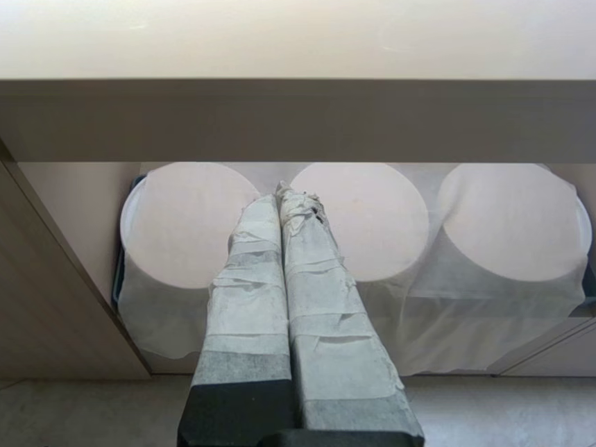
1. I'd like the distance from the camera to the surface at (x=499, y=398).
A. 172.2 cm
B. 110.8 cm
B
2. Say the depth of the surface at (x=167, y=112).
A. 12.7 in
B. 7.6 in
A
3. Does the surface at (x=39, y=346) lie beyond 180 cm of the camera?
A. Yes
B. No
B
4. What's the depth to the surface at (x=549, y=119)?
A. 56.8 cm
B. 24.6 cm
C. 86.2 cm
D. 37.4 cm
D
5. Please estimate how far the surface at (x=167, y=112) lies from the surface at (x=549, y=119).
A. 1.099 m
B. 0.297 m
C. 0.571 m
B
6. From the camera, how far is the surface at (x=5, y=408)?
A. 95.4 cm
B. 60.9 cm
A
